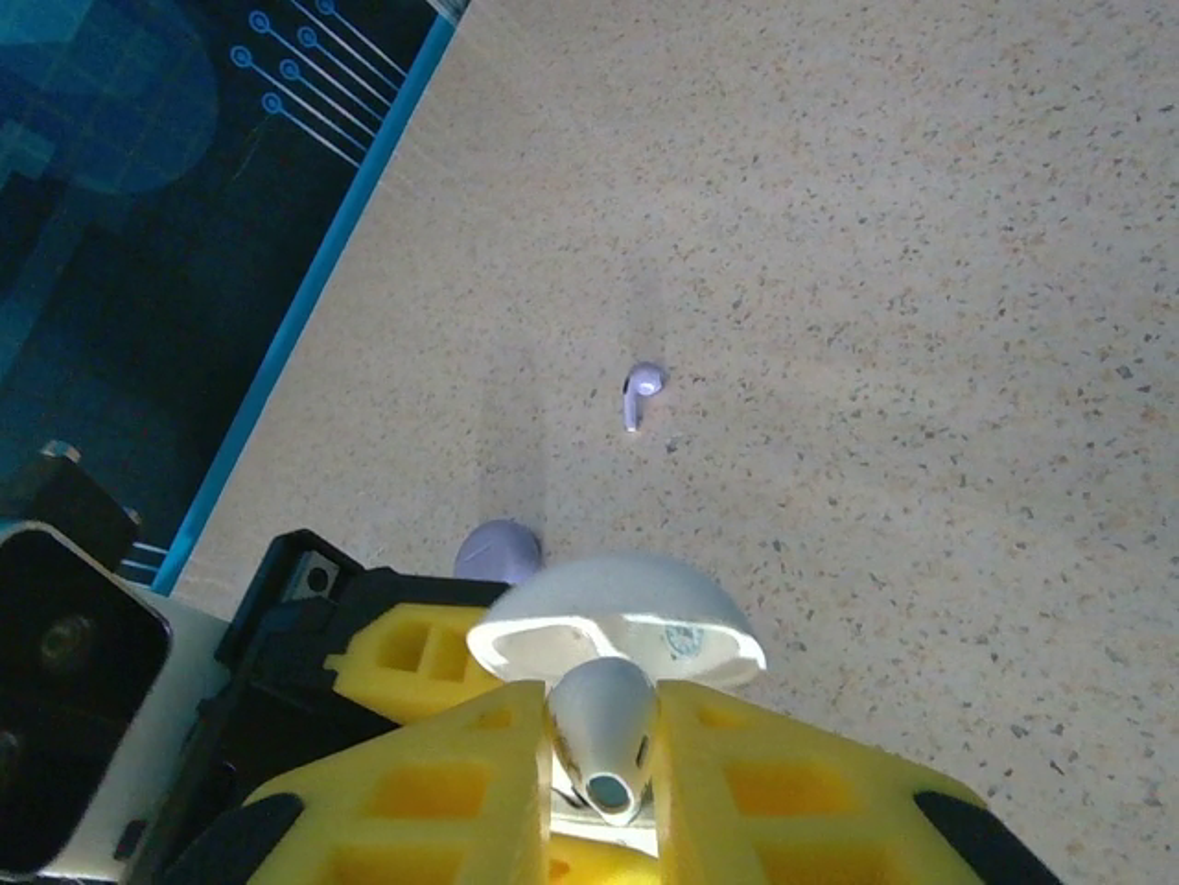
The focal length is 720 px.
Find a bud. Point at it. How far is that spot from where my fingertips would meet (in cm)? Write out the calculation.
Where the fingertips would meet: at (603, 718), depth: about 9.3 cm
Bud: at (605, 716), depth: about 8.1 cm
Ahead = object depth - fingertip depth = 8.1 - 9.3 = -1.2 cm
Right of the fingertips: about 0.0 cm
Down from the fingertips: about -0.5 cm
Distance = sqrt(ahead^2 + right^2 + down^2) = sqrt((-1.2)^2 + 0.0^2 + (-0.5)^2) = 1.3 cm
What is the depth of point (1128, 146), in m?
0.24
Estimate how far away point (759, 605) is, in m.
0.27
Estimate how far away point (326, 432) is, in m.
0.55
